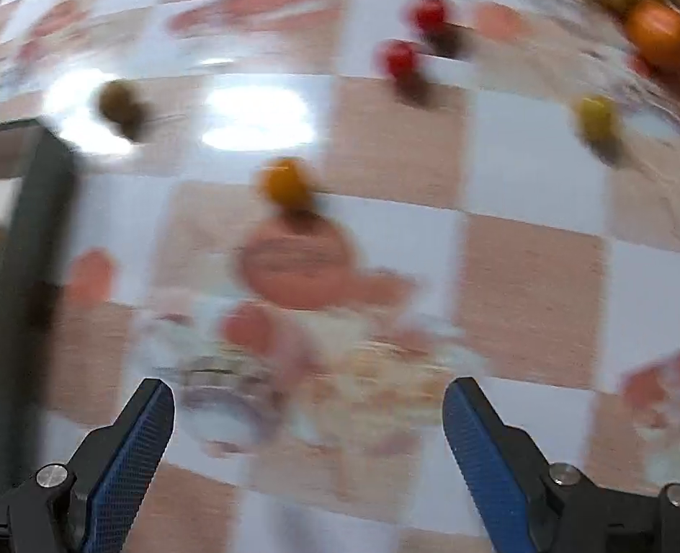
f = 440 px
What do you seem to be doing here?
Probably picking up small round fruits
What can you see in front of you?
I see small round red, orange, yellow-green and brownish fruits, part of a dark-walled box, and my two gripper fingers over a checkered cloth.
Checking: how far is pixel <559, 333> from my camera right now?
16.0 cm
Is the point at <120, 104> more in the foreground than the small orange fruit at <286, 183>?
no
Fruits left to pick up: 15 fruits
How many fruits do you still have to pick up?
15 fruits
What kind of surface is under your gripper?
A checkered tablecloth with printed pictures
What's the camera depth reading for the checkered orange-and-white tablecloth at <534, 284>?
16.6 cm
